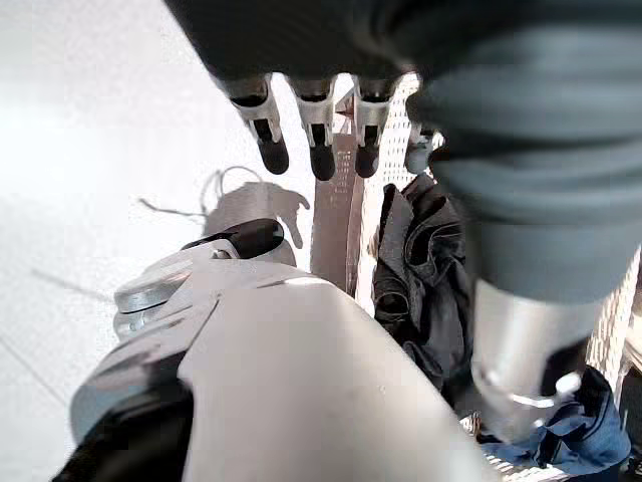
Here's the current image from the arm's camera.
Pick the farther one: the point at (162, 433) or the point at (29, 275). Answer in a sentence.
Comparing the point at (29, 275) and the point at (162, 433), the more distant object is the point at (29, 275).

Would the point at (15, 38) be more than 20 cm from the camera in this shot? Return a boolean.
true

What's the range from the camera to the point at (80, 367) in cm? Answer in a sentence.
The point at (80, 367) appears at a camera distance of 59.9 cm.

Distance of the point at (356, 445) from the lens in cm? Answer in a sentence.
From where the picture was taken, the point at (356, 445) is about 5.9 cm away.

From the camera's point of view, is the point at (541, 373) more than 3.8 cm away? Return a boolean.
true

How far is it from the point at (541, 373) over to the point at (519, 333) in cm? Answer in a sentence.
In the real scene, the point at (541, 373) and the point at (519, 333) are separated by 1.9 cm, point to point.

What's the distance from my viewpoint to the point at (519, 333) in cm? Answer in a sentence.
Seen from the camera, the point at (519, 333) lies at a depth of 8.2 cm.

